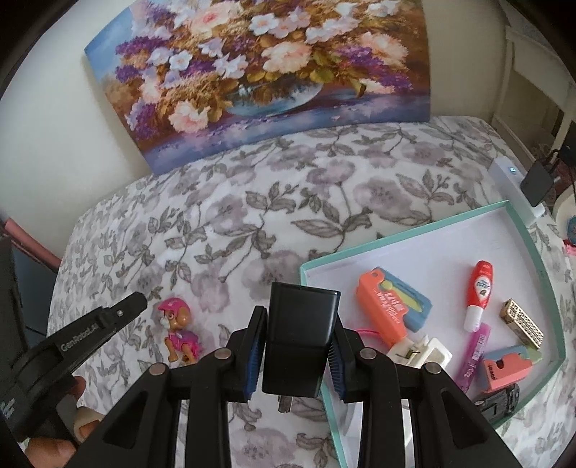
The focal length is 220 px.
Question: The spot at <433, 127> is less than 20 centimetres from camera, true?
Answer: no

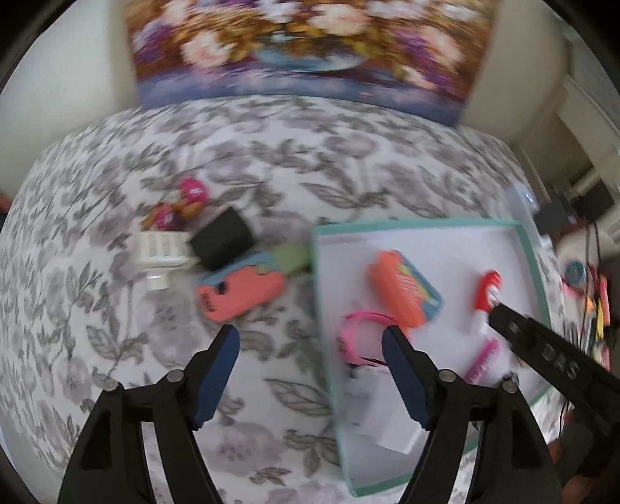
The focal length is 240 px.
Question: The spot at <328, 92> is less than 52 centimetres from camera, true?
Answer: yes

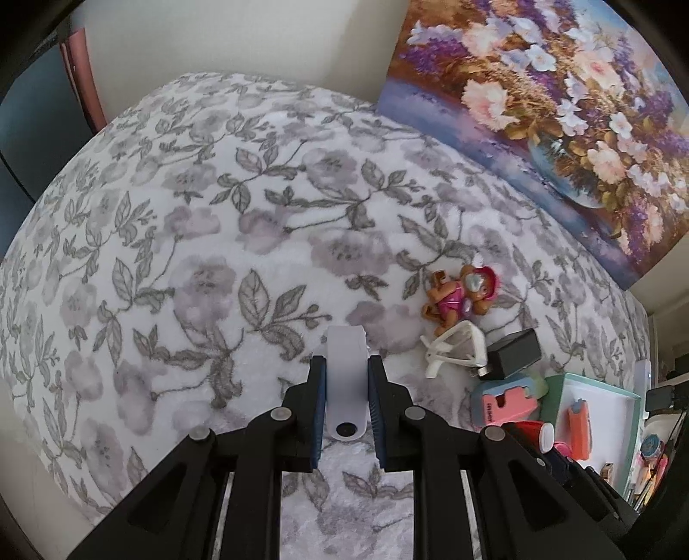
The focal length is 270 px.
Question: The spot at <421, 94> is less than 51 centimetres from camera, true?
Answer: yes

